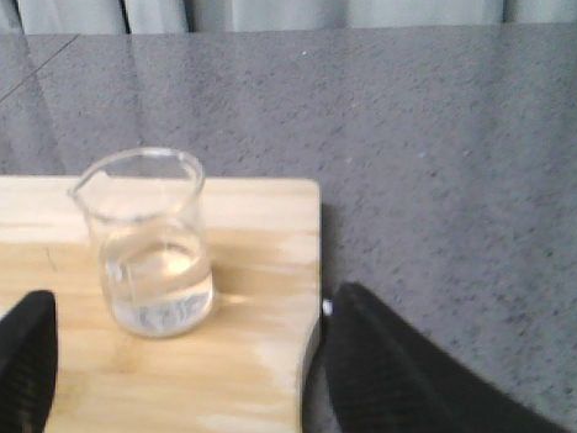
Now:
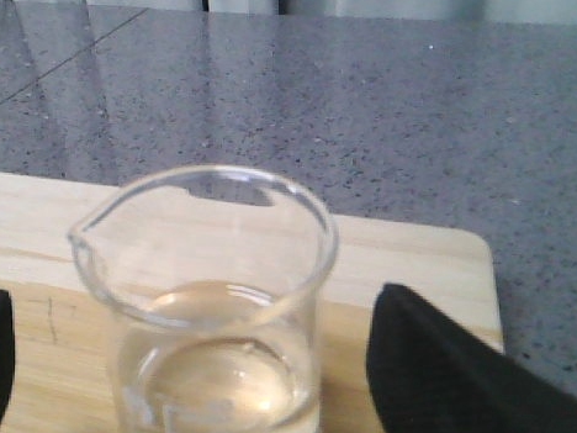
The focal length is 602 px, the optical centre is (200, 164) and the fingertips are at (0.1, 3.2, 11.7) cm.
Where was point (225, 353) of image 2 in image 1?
[159, 253]
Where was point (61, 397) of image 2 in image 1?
[65, 296]
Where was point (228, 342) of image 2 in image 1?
[160, 248]
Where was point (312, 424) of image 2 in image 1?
[208, 283]
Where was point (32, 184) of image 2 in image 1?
[16, 181]
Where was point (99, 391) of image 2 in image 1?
[88, 290]
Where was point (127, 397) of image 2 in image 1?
[108, 268]
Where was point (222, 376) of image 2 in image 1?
[158, 263]
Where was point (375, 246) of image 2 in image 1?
[251, 194]
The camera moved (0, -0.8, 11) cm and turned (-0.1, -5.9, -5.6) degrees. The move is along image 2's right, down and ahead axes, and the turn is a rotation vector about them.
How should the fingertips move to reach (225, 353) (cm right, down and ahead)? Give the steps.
Match in image 1: (159, 253)
Lens distortion: small
Without the rotation = (159, 253) rotated by (0.1, 5.9, 5.6) degrees = (213, 250)
Shift in y = 250 - 353 = -103 px
Pixels from centre = 250 - 164 = 86 px
Depth = (focal length * move down - pixels from centre * move ahead) / shift = (602 * (-0.8) - 86 * 11) / (-103) = (-481.6 - 946) / (-103) = -1427.6 / (-103) = 13.9 cm
Right of the camera = (x - centre x) * depth / focal length = (225 - 200) * 13.9 / 602 = 0.6 cm
Down from the camera = (y - centre y) * depth / focal length = (353 - 164) * 13.9 / 602 = 4.4 cm
Offset = (right, down, depth) - fingertips = (0.6, 4.4, 13.9) - (0.1, 3.2, 11.7) = (0.5, 1.2, 2.2) cm
Between the fingers? no
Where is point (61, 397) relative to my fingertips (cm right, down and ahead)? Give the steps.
Match in image 1: (65, 296)
Lens distortion: small
Without the rotation = (65, 296) rotated by (0.1, 5.9, 5.6) degrees = (117, 282)
Shift in y = 282 - 397 = -115 px
Pixels from centre = 282 - 164 = 118 px
Depth = (focal length * move down - pixels from centre * move ahead) / shift = (602 * (-0.8) - 118 * 11) / (-115) = (-481.6 - 1298) / (-115) = -1779.6 / (-115) = 15.5 cm
Right of the camera = (x - centre x) * depth / focal length = (61 - 200) * 15.5 / 602 = -3.6 cm
Down from the camera = (y - centre y) * depth / focal length = (397 - 164) * 15.5 / 602 = 6.0 cm
Offset = (right, down, depth) - fingertips = (-3.6, 6.0, 15.5) - (0.1, 3.2, 11.7) = (-3.7, 2.8, 3.8) cm
Between the fingers? no
